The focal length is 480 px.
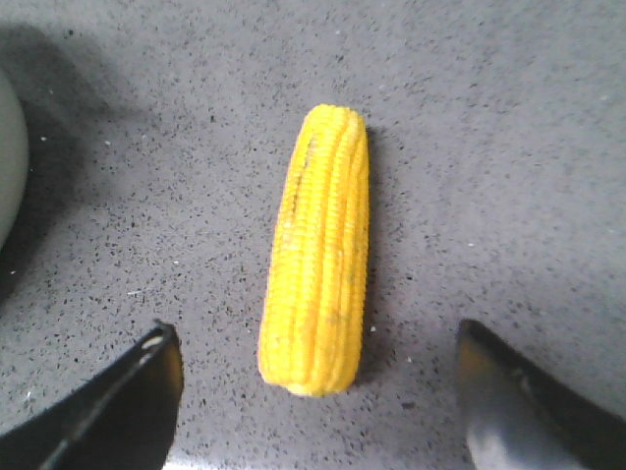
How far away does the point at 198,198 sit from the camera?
12.07 inches

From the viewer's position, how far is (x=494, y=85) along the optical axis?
12.22 inches

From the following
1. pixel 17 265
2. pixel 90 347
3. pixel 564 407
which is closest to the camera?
pixel 564 407

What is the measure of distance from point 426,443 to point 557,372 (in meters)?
0.076

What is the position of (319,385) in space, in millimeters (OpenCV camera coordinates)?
(3, 67, 217)

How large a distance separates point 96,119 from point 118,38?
0.072 metres

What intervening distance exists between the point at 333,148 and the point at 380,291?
0.084 meters

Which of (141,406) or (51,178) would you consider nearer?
(141,406)

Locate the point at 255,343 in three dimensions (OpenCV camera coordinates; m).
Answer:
(-0.032, 0.060, 0.270)

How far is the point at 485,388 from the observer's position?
97 millimetres

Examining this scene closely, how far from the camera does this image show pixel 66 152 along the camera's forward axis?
0.331 meters

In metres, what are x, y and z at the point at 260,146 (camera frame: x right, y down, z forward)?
(-0.034, -0.058, 0.315)

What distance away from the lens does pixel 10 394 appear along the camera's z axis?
27.5 cm

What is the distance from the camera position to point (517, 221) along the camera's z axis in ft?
0.907

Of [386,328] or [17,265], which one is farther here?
[17,265]

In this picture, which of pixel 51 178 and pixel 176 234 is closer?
pixel 176 234

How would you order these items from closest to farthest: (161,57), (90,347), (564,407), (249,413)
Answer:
1. (564,407)
2. (249,413)
3. (90,347)
4. (161,57)

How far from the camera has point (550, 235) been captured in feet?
0.890

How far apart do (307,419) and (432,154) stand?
0.171 meters

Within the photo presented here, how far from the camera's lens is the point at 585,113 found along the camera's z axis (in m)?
0.295

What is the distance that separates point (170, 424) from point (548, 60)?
31.6 centimetres

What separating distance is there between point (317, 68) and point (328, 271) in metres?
0.168

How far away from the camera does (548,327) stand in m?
0.254
